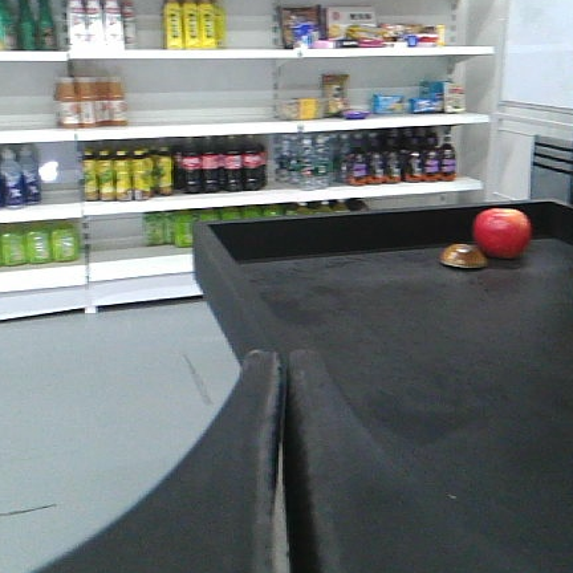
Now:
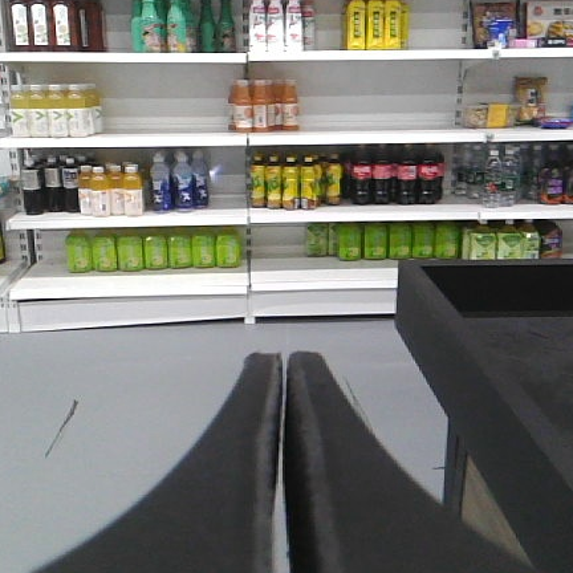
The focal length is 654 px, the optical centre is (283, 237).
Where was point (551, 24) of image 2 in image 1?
[347, 27]
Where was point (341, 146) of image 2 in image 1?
[169, 139]
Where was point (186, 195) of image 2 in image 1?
[16, 192]
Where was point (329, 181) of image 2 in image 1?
[160, 172]
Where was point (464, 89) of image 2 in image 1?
[279, 85]
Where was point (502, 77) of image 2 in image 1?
[310, 74]
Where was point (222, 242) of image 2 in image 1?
[57, 236]
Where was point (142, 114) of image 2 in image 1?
out of view
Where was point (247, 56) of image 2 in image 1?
[68, 54]
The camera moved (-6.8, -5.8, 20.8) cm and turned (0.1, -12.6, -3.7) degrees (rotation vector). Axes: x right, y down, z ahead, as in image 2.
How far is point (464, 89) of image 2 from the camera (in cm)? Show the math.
Match in image 1: (279, 85)
Lens distortion: small
With the camera's turn undone = (279, 85) rotated by (-0.1, 12.6, 3.7) degrees = (435, 87)
Parallax in x = 435 - 464 = -29 px
Pixels from centre = 435 - 283 = 152 px
Depth = (focal length * move right - pixels from centre * move ahead) / parallax = (654 * (-6.8) - 152 * 20.8) / (-29) = (-4447.2 - 3161.6) / (-29) = -7608.8 / (-29) = 262.4 cm
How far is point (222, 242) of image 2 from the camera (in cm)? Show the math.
Match in image 1: (57, 236)
Lens distortion: small
With the camera's turn undone = (57, 236) rotated by (-0.1, 12.6, 3.7) degrees = (209, 228)
Parallax in y = 228 - 242 = -14 px
Pixels from centre = 228 - 237 = -9 px
Depth = (focal length * move down - pixels from centre * move ahead) / parallax = (654 * (-5.8) - (-9) * 20.8) / (-14) = (-3793.2 - (-187.2)) / (-14) = -3606 / (-14) = 257.6 cm
